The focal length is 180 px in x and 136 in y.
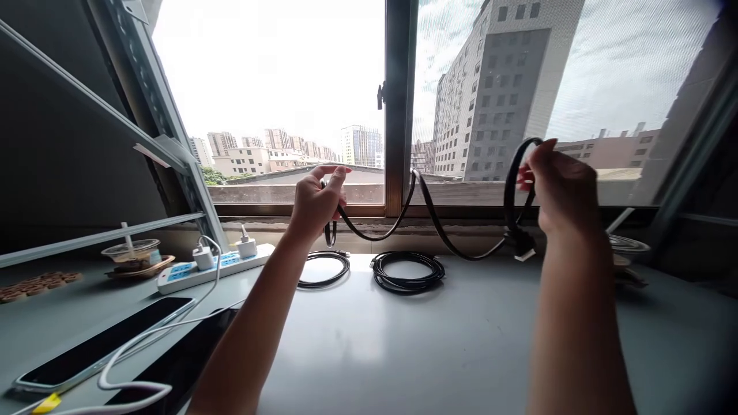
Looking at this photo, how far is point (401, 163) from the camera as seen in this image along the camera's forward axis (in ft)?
1.600

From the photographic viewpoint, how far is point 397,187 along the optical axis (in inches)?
20.05

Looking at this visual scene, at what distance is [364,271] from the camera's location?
1.395 ft

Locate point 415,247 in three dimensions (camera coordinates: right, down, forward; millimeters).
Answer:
(140, 153, 538)

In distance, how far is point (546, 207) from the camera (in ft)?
0.573

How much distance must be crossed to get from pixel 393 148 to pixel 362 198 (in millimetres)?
219

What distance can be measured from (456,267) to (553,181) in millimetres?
340

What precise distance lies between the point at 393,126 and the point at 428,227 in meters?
0.374

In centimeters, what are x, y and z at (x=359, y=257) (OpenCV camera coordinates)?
(-2.4, 18.2, 50.0)

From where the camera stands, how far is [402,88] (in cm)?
42.0

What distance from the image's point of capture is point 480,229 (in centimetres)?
53.3

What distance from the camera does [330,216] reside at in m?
0.194

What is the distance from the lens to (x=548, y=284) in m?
0.175

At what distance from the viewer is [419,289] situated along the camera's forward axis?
370mm

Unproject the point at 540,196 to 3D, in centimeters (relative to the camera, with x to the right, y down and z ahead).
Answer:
(16.8, -1.5, 17.7)
